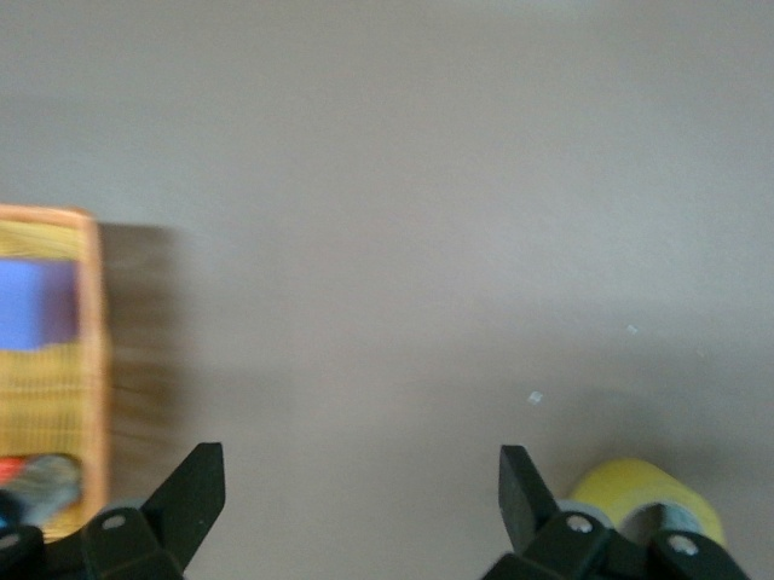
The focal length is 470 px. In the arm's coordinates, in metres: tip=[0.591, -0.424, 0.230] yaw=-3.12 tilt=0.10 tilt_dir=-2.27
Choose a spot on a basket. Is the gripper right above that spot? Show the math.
Basket: pixel (52, 386)
Spot straight below the gripper: (362, 364)
Error right in the picture: about -0.248 m
Error up in the picture: about -0.008 m
Picture right, in the arm's axes = (cos(yaw), sin(yaw)) = (cos(-3.12), sin(-3.12)) = (-1.000, -0.022)
Picture up, in the arm's axes = (-sin(yaw), cos(yaw)) = (0.022, -1.000)
Move = error right * picture right + error up * picture up = -0.248 * (-1.000, -0.022) + (-0.008) * (0.022, -1.000) = (0.248, 0.013) m
Goal = tip + move = (0.591, -0.424) + (0.248, 0.013) = (0.839, -0.411) m
Length of the move = sqrt(0.248^2 + 0.013^2) = 0.248 m
Lined up (within 0.02 m)? 0.248 >= 0.02, so no
